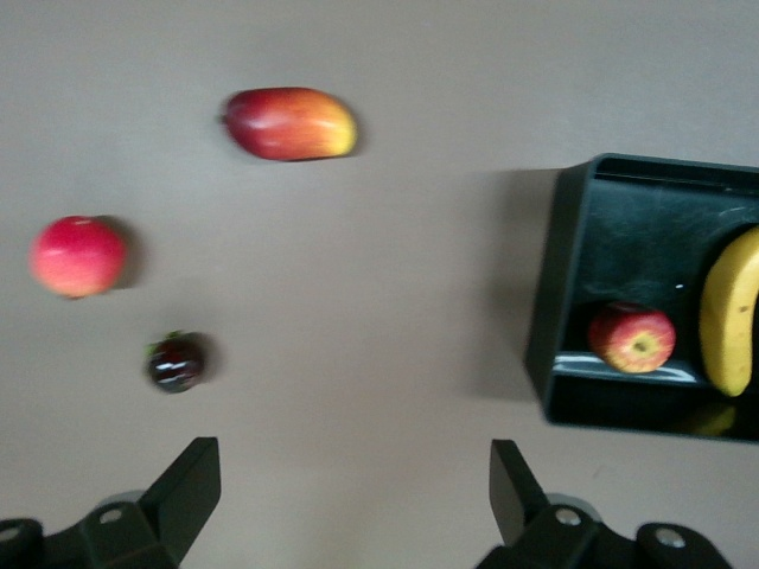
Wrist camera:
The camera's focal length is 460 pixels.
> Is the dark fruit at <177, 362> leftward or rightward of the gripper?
Left.
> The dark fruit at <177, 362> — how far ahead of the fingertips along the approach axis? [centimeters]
About 30.6 cm.
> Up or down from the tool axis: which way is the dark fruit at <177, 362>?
Down.
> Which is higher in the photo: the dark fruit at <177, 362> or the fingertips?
The dark fruit at <177, 362>.
